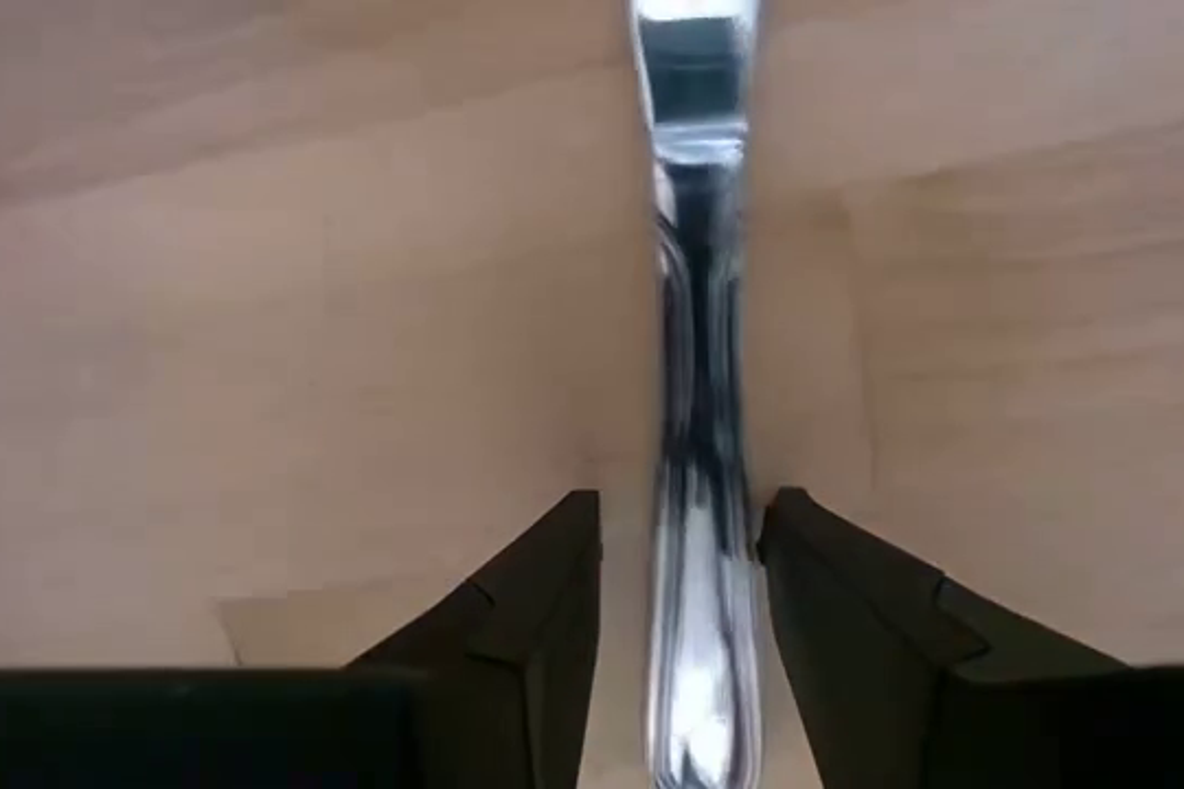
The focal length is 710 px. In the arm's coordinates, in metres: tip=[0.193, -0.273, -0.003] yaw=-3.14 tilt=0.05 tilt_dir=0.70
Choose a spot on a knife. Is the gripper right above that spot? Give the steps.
Knife: pixel (689, 395)
Spot straight below the gripper: (673, 522)
Error right in the picture ≈ 0.002 m
Error up in the picture ≈ 0.021 m
Picture right, in the arm's axes = (cos(yaw), sin(yaw)) = (cos(-3.14), sin(-3.14)) = (-1.000, -0.002)
Picture up, in the arm's axes = (-sin(yaw), cos(yaw)) = (0.002, -1.000)
Move = error right * picture right + error up * picture up = 0.002 * (-1.000, -0.002) + 0.021 * (0.002, -1.000) = (-0.002, -0.021) m
Target = tip + move = (0.193, -0.273) + (-0.002, -0.021) = (0.191, -0.294) m
Distance to move = sqrt((-0.002)^2 + (-0.021)^2) = 0.021 m
Lined up (within 0.02 m)? 0.021 >= 0.02, so no
